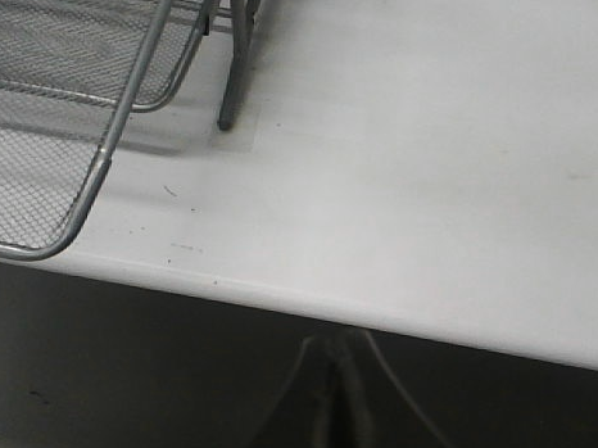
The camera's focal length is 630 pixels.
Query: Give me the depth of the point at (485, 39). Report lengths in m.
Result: 0.478 m
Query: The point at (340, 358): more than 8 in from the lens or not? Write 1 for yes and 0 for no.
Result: 0
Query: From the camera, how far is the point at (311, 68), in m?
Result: 0.464 m
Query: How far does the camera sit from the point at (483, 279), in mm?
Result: 388 mm
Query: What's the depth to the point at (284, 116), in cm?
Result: 44.4 cm
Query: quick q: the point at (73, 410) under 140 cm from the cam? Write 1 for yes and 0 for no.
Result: 1
